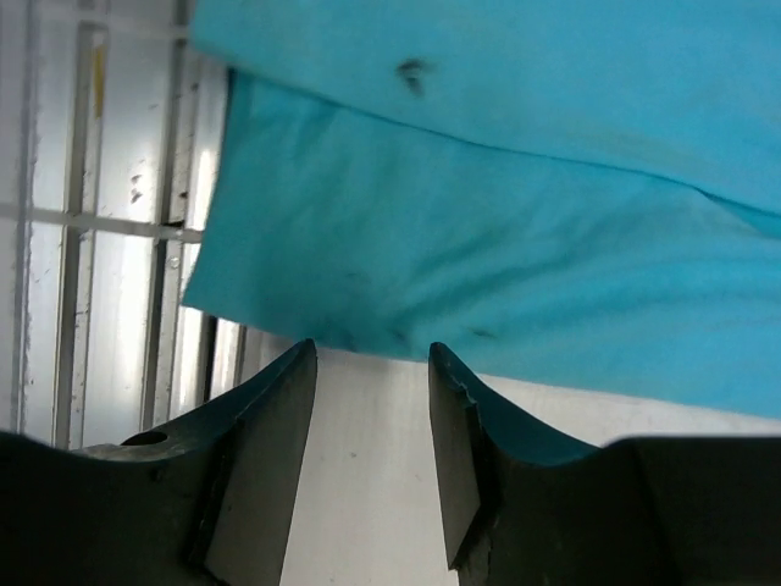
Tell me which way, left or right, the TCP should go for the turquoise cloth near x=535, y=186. right
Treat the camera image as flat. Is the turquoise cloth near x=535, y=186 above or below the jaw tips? above
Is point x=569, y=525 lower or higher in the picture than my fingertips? lower
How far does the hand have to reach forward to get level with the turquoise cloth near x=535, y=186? 6.1 cm
